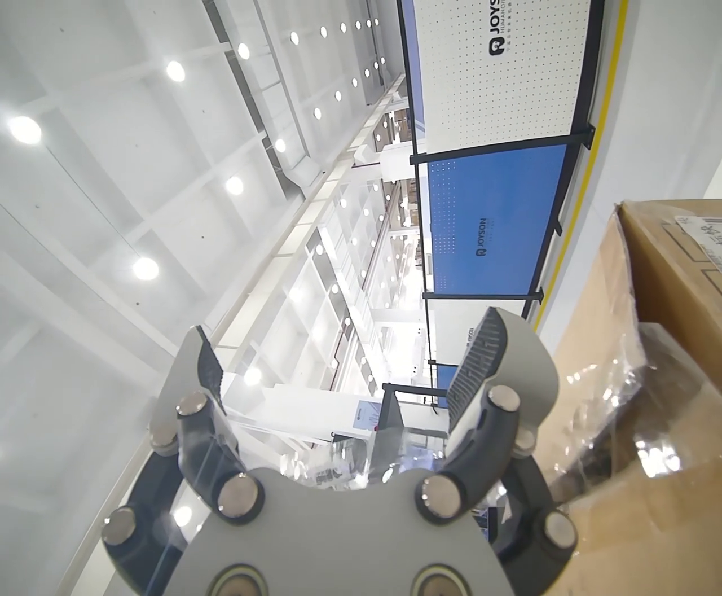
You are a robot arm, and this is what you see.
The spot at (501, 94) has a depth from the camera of 1.61 m.
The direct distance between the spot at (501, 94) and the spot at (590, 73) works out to 0.50 m.
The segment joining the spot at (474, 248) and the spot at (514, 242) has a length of 0.33 m.
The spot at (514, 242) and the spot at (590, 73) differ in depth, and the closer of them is the spot at (590, 73).
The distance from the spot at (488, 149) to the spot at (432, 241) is 0.84 m.
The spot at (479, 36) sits 1.44 m from the camera.
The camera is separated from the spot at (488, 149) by 1.84 m.
